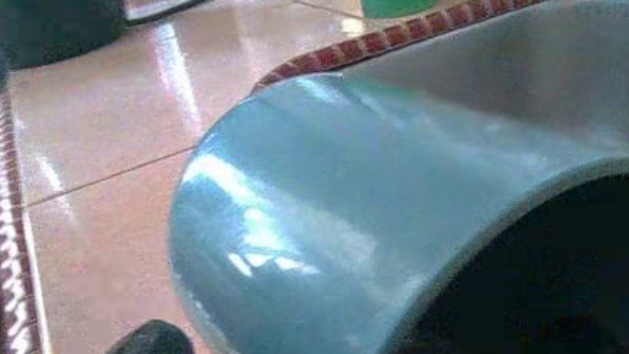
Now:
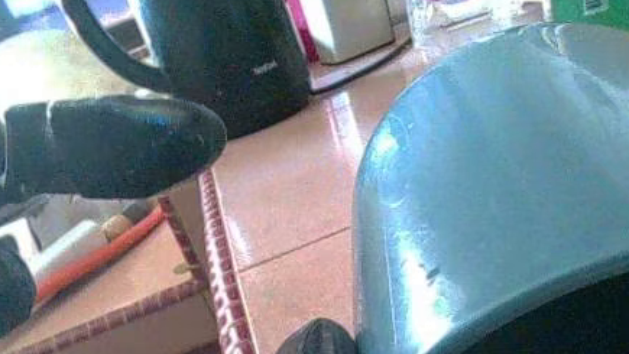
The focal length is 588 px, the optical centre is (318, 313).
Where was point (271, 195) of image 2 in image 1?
[73, 128]
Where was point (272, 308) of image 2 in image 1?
[61, 242]
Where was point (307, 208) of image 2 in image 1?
[109, 143]
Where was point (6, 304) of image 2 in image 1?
out of view
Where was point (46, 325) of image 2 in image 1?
out of view
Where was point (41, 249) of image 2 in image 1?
out of view
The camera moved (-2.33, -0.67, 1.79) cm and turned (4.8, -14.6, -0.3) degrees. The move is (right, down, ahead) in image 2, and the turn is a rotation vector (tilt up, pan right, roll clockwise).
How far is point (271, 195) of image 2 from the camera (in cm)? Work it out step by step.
In image 1: (73, 128)
Lens distortion: small
Without the rotation = (73, 128) rotated by (-4.8, 14.6, 0.3) degrees = (239, 191)
Disparity in x = 239 - 271 = -32 px
Pixels from centre = 239 - 318 = -79 px
Depth = (focal length * move right - pixels from centre * move ahead) / disparity = (588 * (-2.33) - (-79) * 1.79) / (-32) = (-1370.04 - (-141.41)) / (-32) = -1228.63 / (-32) = 38.4 cm
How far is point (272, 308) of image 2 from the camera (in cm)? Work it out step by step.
In image 1: (61, 242)
Lens distortion: small
Without the rotation = (61, 242) rotated by (-4.8, 14.6, 0.3) degrees = (226, 294)
Disparity in x = 226 - 272 = -46 px
Pixels from centre = 226 - 318 = -92 px
Depth = (focal length * move right - pixels from centre * move ahead) / disparity = (588 * (-2.33) - (-92) * 1.79) / (-46) = (-1370.04 - (-164.68)) / (-46) = -1205.36 / (-46) = 26.2 cm
